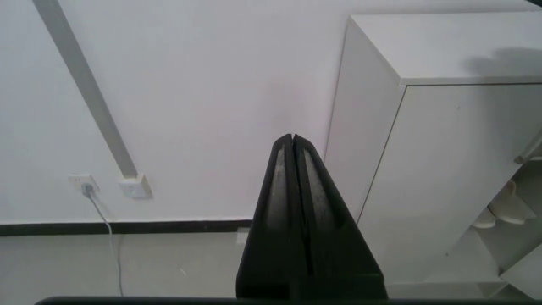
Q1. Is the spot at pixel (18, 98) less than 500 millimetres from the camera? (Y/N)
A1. N

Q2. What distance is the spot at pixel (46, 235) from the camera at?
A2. The camera depth at the spot at pixel (46, 235) is 1164 millimetres.

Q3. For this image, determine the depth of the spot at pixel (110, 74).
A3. The z-distance from the camera to the spot at pixel (110, 74) is 705 millimetres.

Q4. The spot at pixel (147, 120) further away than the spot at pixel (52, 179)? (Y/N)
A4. N

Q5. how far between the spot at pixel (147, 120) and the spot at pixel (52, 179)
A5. The distance from the spot at pixel (147, 120) to the spot at pixel (52, 179) is 464 millimetres.

